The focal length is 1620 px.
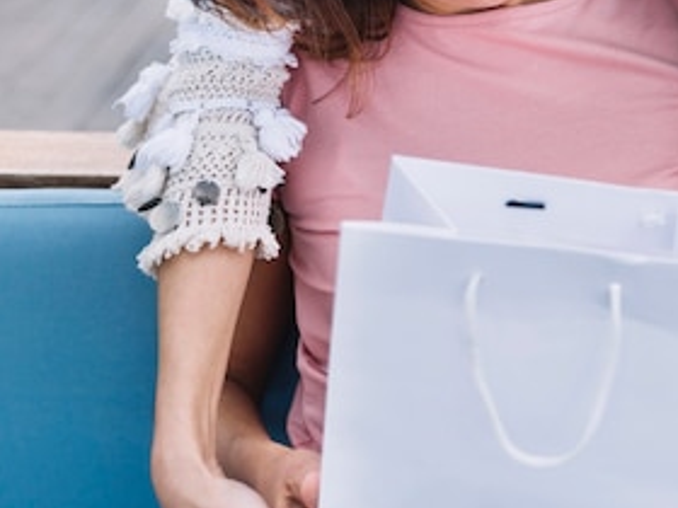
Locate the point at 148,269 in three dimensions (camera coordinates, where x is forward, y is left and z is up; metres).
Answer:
(1.26, 0.14, -0.01)

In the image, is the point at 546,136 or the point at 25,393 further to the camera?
the point at 25,393

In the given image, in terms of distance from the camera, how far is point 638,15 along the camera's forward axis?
127 centimetres

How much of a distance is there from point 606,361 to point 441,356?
10 centimetres

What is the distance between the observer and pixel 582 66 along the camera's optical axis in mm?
1247

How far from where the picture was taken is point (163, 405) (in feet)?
3.97

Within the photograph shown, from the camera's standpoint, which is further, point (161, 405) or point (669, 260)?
point (161, 405)

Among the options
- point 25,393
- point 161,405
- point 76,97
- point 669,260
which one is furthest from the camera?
point 76,97

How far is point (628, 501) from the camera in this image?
0.97 m

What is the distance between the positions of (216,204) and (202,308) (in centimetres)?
8

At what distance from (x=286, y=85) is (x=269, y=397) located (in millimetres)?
305

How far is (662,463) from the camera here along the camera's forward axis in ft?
3.13

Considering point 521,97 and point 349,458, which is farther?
point 521,97

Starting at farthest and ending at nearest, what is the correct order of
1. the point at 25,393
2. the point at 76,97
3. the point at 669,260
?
the point at 76,97, the point at 25,393, the point at 669,260

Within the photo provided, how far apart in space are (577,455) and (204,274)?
14.7 inches

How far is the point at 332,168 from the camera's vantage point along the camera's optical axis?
1.27m

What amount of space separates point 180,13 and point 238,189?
0.17 meters

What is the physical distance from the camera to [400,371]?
3.14 feet

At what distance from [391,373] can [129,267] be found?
543mm

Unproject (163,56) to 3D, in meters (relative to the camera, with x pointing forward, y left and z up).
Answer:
(3.66, 0.39, 0.44)

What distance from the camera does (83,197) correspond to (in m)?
1.49

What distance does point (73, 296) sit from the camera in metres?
1.47

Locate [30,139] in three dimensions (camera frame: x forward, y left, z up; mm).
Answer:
(1639, 305, 115)
